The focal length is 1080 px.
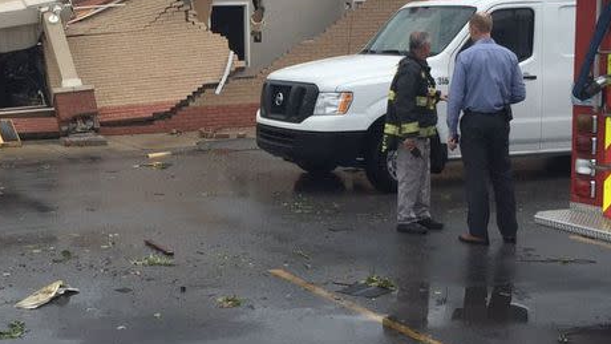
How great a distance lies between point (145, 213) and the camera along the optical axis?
1121cm

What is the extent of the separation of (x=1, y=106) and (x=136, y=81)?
307 cm

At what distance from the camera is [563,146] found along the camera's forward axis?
515 inches

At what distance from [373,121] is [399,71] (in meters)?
2.01

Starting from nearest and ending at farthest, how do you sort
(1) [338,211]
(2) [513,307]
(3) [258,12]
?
(2) [513,307]
(1) [338,211]
(3) [258,12]

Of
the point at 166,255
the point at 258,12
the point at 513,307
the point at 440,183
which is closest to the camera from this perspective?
the point at 513,307

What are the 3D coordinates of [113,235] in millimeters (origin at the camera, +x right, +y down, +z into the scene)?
(-1785, 594, 9954)

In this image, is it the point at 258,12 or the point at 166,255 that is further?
the point at 258,12

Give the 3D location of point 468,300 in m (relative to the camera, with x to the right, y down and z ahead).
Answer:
(1.13, 0.91, 7.77)

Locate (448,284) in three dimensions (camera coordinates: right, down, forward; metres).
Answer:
(1.05, 0.84, 8.22)

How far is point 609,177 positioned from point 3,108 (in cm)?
1552

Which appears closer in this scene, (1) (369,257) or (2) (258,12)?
(1) (369,257)

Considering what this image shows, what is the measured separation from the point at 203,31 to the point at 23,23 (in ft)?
12.8

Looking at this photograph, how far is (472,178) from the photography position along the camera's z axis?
9.43 meters

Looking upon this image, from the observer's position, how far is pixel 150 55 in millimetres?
20794

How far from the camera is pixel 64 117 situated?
1813cm

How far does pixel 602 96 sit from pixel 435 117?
8.32ft

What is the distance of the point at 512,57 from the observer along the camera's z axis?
30.2ft

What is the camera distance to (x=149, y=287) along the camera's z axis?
8.03m

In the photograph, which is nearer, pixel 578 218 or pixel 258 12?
pixel 578 218

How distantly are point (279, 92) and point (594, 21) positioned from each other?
5.57 metres

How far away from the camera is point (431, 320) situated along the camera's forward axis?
726 centimetres

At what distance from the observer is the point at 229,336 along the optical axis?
22.3 feet
